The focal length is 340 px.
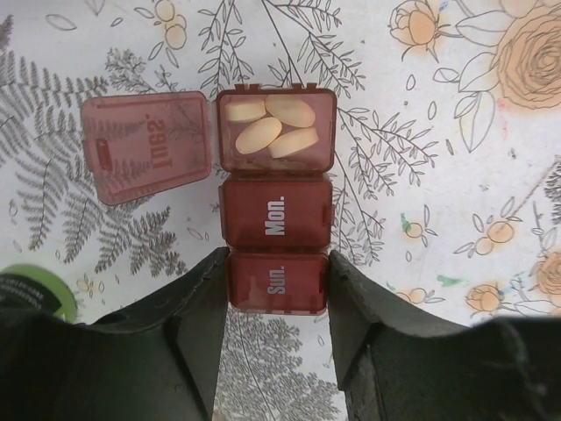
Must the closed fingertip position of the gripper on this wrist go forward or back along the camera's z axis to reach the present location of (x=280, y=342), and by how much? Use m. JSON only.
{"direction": "forward", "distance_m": 0.052}

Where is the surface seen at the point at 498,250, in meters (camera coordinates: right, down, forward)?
(0.109, 0.019, 0.171)

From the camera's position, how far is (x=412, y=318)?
76 mm

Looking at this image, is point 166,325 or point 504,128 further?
point 504,128

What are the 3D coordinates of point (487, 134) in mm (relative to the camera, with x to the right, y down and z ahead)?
(92, -35, 150)

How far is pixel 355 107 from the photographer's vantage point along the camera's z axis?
0.150 meters

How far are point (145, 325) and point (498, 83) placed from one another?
160 mm

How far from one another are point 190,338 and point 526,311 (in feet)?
0.608

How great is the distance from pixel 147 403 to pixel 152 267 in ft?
0.431

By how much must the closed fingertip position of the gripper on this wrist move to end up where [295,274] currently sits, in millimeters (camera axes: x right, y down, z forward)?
(7, 3, -21)

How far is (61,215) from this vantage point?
17.9cm

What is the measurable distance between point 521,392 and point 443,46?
5.59 inches

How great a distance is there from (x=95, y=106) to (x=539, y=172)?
0.179 meters

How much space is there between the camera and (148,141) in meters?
0.092

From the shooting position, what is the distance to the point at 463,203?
0.163 metres

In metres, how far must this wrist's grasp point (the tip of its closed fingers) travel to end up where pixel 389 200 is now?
0.062

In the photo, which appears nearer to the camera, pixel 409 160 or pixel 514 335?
pixel 514 335

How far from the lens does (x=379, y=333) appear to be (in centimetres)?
7.0

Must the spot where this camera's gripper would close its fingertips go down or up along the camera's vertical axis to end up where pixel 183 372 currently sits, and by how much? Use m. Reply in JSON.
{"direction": "down", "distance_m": 0.017}

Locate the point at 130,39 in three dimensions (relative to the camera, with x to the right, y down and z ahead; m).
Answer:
(-0.065, -0.075, 0.145)

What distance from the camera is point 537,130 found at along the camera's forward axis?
0.487 ft

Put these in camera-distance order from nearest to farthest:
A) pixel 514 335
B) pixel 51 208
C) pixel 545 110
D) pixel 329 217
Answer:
pixel 514 335
pixel 329 217
pixel 545 110
pixel 51 208

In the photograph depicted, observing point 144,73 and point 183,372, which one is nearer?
point 183,372

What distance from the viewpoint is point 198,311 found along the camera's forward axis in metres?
0.092

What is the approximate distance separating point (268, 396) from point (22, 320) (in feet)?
0.700

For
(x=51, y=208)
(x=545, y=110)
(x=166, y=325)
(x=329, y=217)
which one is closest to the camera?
(x=166, y=325)

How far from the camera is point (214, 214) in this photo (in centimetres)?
17.3
